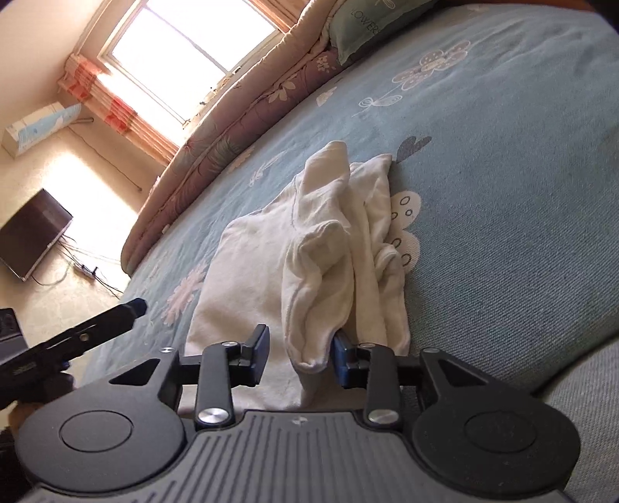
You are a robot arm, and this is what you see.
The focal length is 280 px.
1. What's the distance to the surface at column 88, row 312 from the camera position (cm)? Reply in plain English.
The distance between the camera and the surface at column 88, row 312 comes out to 167 cm.
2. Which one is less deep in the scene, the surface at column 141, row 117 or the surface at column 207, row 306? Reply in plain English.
In the comparison between the surface at column 141, row 117 and the surface at column 207, row 306, the closer to the camera is the surface at column 207, row 306.
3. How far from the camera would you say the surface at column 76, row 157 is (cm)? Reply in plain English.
The surface at column 76, row 157 lies at roughly 204 cm from the camera.
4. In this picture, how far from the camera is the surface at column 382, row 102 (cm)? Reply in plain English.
The image puts the surface at column 382, row 102 at a depth of 38 cm.
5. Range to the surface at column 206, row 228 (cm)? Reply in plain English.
Judging by eye, the surface at column 206, row 228 is 67 cm from the camera.
